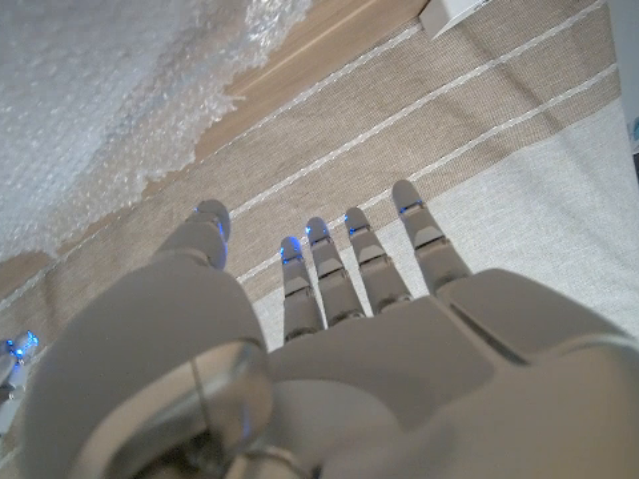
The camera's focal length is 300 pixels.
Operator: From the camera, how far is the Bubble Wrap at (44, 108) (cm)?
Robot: About 18.1 centimeters.
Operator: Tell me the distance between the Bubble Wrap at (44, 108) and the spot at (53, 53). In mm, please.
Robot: The distance is about 45 millimeters.
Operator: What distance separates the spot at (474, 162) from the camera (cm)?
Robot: 58.3 centimeters or so.
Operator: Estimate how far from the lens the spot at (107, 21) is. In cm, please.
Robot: 15.5 centimeters.
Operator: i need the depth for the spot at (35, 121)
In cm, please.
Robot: It's about 18.7 centimeters away.
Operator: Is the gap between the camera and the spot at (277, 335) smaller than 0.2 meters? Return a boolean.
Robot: false
